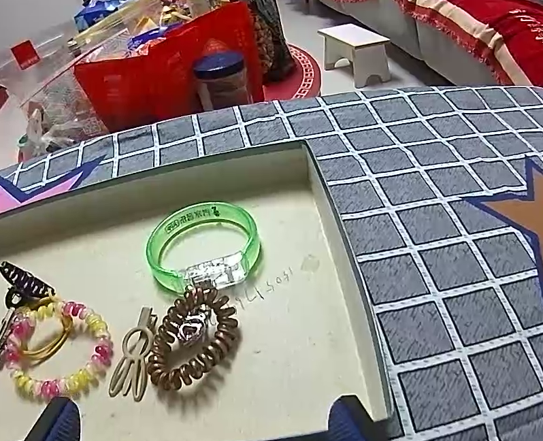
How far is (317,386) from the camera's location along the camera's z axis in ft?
0.655

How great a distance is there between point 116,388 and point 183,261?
9.7 cm

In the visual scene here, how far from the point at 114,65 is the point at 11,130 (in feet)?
6.031

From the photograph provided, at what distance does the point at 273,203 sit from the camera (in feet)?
1.006

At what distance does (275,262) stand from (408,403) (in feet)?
0.392

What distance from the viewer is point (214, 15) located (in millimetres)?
711

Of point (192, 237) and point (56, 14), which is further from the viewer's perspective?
point (56, 14)

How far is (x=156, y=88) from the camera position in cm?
67.4

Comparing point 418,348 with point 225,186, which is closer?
point 418,348

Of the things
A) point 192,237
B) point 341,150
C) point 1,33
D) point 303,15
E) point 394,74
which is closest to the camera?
point 192,237

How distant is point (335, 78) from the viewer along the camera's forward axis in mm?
1701

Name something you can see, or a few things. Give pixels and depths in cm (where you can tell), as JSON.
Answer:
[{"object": "green bangle", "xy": [203, 246]}, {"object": "grey checked cloth", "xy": [521, 350], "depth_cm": 19.9}, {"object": "brown spiral hair tie", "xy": [194, 344]}, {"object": "beige hair clip", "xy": [132, 366], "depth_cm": 21.4}, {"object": "shallow cream tray", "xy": [350, 267], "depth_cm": 22.3}]

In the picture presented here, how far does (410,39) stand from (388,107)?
128.5 centimetres

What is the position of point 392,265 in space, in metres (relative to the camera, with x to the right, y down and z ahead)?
(0.076, 0.026, 0.254)

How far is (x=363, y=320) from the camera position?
0.669 ft

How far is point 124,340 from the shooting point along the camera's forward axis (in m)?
0.224

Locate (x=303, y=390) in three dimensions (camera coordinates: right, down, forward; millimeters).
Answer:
(18, 84, 198)

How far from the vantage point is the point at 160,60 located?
0.658 meters
